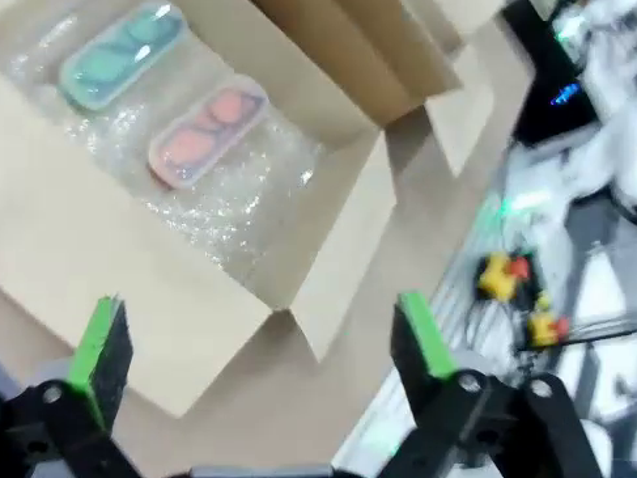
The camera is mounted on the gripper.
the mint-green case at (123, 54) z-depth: 481mm.
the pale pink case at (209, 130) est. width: 64mm.
